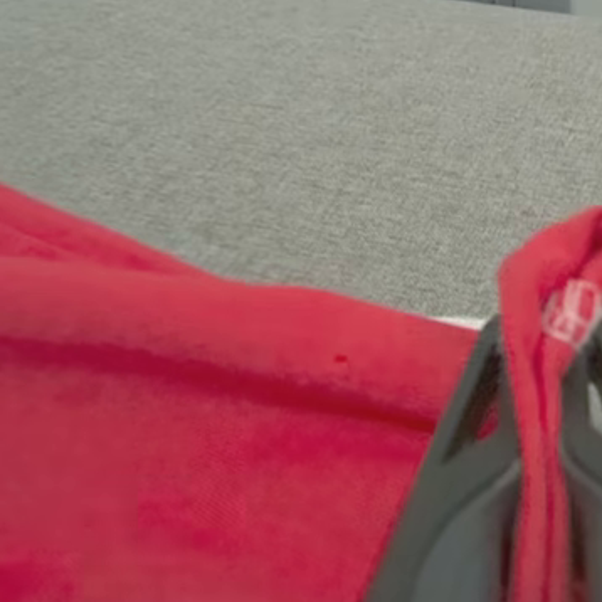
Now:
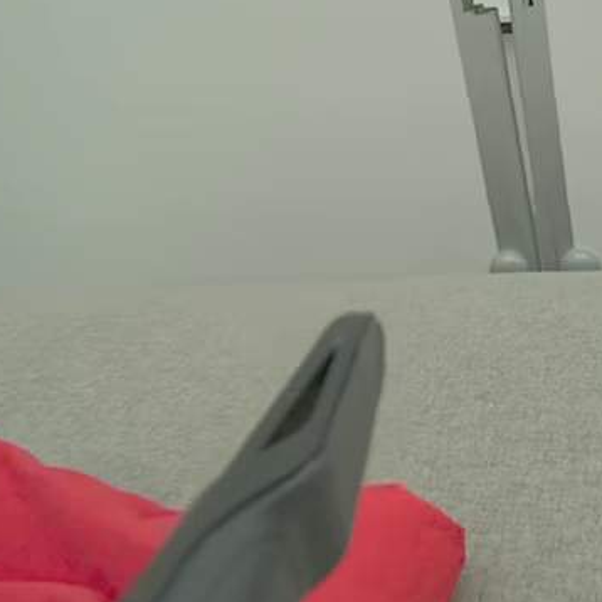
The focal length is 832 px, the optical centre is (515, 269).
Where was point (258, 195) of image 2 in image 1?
out of view
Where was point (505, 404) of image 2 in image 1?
[246, 252]
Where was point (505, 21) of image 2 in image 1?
out of view
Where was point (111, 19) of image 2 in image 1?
out of view
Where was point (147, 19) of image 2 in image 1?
out of view
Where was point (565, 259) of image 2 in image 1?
out of view
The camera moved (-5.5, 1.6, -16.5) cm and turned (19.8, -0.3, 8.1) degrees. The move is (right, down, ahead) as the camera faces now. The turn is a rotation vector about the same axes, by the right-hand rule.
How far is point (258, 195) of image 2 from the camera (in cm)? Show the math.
Match in image 1: out of view, so can't triangulate
Depth ≈ 85.0 cm
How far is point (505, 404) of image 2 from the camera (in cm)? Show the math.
Match in image 1: (246, 252)
Lens distortion: small
With the camera's turn undone = (246, 252) rotated by (-19.8, 0.3, -8.1) degrees = (256, 590)
Disparity in x = 256 − 505 = -249 px
Pixels from centre = 256 − 515 = -259 px
Depth = (focal length × move right − pixels from centre × move ahead) / disparity = (832 × (-5.5) − (-259) × (-16.5)) / (-249) = (-4576 − 4273.5) / (-249) = -8849.5 / (-249) = 35.5 cm
